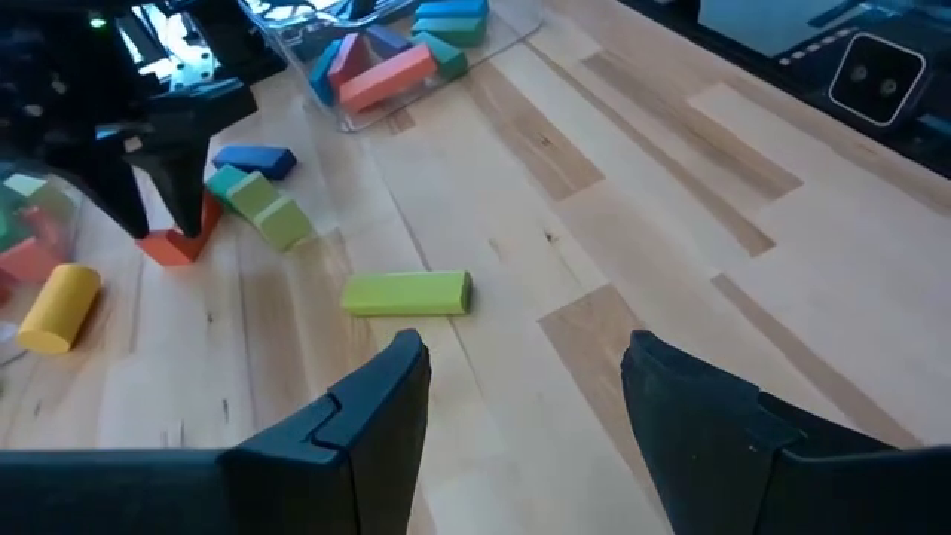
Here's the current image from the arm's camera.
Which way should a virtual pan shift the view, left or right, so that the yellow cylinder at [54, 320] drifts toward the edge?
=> right
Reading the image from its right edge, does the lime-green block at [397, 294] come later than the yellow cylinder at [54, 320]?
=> no
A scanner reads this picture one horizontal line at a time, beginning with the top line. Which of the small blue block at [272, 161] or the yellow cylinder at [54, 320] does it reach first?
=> the small blue block
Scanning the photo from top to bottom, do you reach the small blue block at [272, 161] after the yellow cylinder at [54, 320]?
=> no
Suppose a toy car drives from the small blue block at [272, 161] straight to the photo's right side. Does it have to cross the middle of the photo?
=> yes
